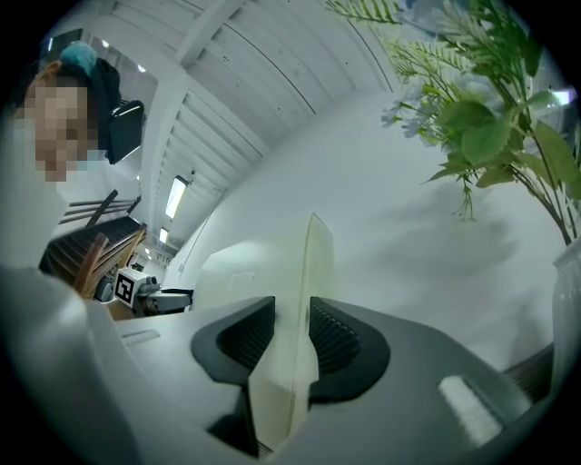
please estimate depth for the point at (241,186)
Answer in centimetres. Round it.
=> 106 centimetres
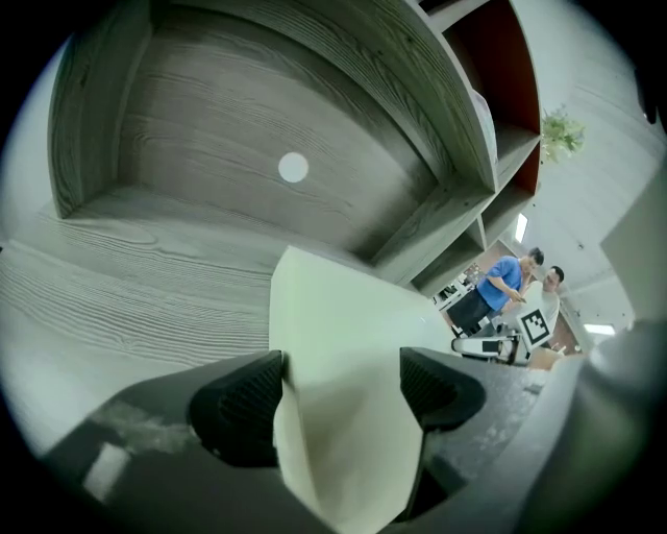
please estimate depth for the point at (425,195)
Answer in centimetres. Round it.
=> 34 centimetres
